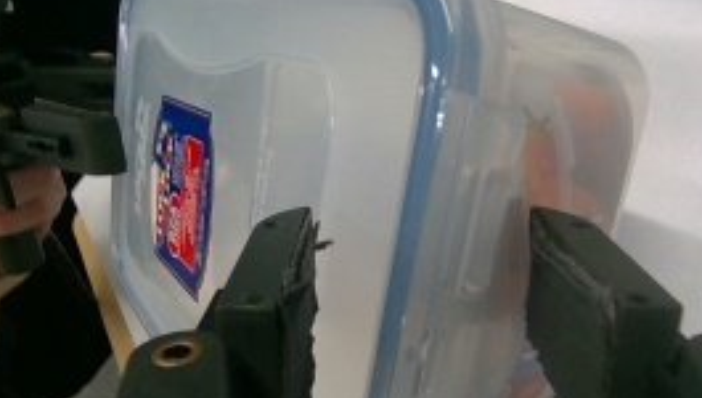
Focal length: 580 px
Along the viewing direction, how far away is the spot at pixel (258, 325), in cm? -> 7.0 centimetres.
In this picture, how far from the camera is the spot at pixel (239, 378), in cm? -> 7.2 centimetres.
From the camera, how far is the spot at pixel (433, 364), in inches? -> 3.5 inches.
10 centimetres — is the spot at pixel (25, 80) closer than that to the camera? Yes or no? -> No.
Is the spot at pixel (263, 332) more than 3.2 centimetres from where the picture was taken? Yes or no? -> Yes.
